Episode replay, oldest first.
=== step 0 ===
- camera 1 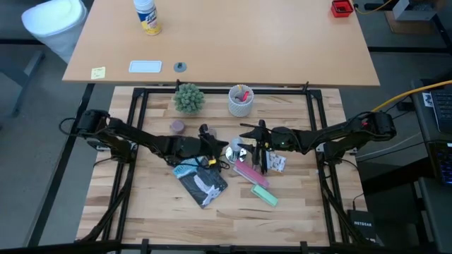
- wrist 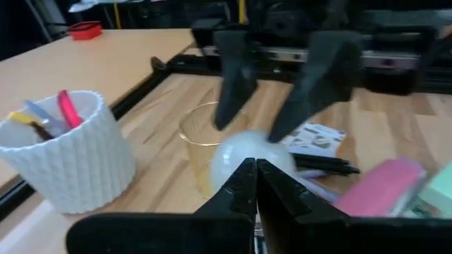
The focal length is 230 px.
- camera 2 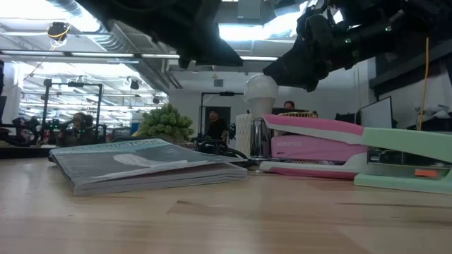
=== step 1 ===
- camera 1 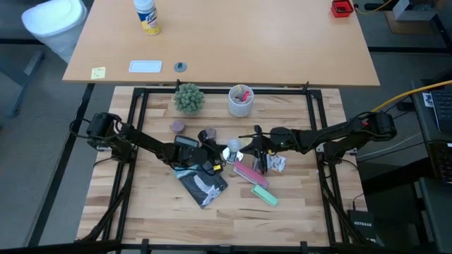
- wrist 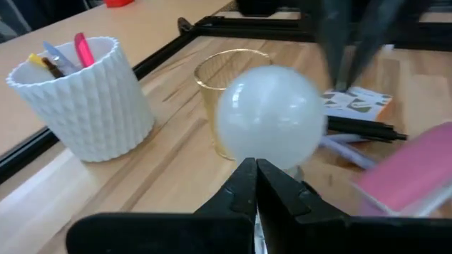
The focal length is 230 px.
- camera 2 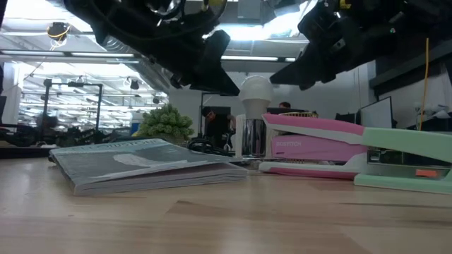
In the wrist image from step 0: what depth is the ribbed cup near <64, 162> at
9.5 in
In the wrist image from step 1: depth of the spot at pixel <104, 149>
10.9 in
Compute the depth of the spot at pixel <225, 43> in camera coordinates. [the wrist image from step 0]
7.2 in
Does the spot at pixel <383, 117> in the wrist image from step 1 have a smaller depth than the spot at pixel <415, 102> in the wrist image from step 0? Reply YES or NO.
YES
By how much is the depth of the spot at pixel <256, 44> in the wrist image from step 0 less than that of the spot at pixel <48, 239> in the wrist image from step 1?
1.4 in
